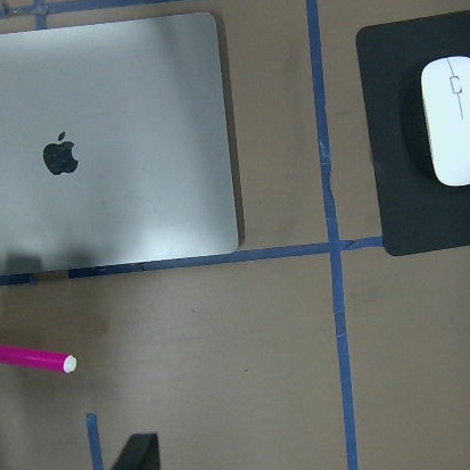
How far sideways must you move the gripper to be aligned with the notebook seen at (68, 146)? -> For the notebook seen at (68, 146): 200 mm to the left.
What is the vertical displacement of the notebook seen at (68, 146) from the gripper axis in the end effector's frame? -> Offset is 117 mm up.
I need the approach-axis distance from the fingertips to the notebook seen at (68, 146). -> About 329 mm.
